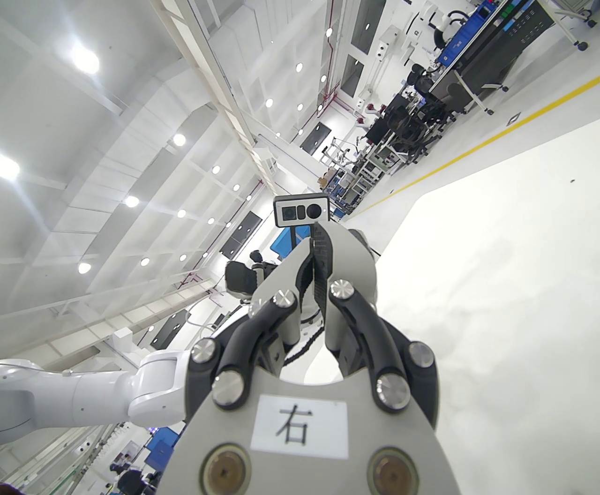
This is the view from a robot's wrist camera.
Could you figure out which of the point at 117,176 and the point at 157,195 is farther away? the point at 157,195
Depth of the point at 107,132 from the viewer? about 2.64 meters
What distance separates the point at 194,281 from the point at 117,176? about 4.18 meters
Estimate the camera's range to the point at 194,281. about 6.54 meters
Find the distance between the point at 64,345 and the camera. about 3.70 meters
